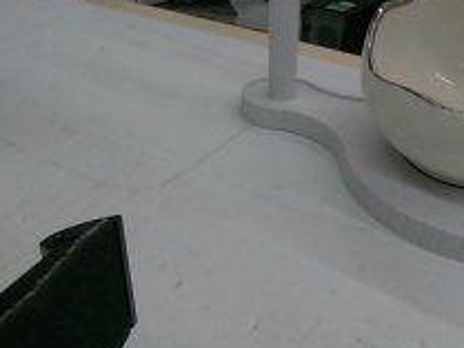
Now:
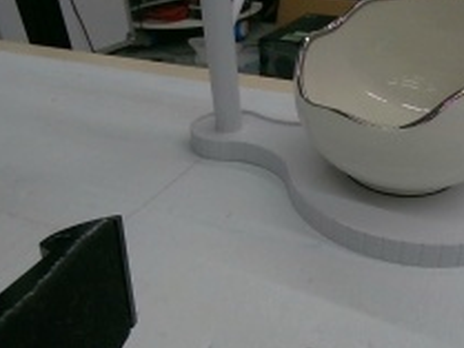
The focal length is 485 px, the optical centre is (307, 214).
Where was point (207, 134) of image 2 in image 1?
[259, 99]
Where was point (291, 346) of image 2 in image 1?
[340, 336]
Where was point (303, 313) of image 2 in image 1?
[352, 301]
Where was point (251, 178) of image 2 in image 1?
[302, 151]
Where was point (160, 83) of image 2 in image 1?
[211, 41]
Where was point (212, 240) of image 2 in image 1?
[259, 213]
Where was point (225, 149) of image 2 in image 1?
[276, 118]
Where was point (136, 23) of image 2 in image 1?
out of view
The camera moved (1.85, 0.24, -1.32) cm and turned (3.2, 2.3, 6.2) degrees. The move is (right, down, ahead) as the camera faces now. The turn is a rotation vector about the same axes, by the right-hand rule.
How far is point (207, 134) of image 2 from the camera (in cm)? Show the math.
Match in image 1: (259, 99)
Lens distortion: small
With the camera's turn undone = (259, 99) rotated by (-3.2, -2.3, -6.2) degrees = (229, 134)
Shift in x = 229 - 207 = 22 px
Pixels from centre = 229 - 307 = -78 px
Depth = (focal length * move right - pixels from centre * move ahead) / shift = (485 * 1.85 - (-78) * (-1.32)) / 22 = (897.25 - 102.96) / 22 = 794.29 / 22 = 36.1 cm
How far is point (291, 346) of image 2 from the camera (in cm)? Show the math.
Match in image 1: (340, 336)
Lens distortion: small
With the camera's turn undone = (340, 336) rotated by (-3.2, -2.3, -6.2) degrees = (335, 362)
Shift in x = 335 - 291 = 44 px
Pixels from centre = 335 - 307 = 28 px
Depth = (focal length * move right - pixels from centre * move ahead) / shift = (485 * 1.85 - 28 * (-1.32)) / 44 = (897.25 - (-36.96)) / 44 = 934.21 / 44 = 21.2 cm
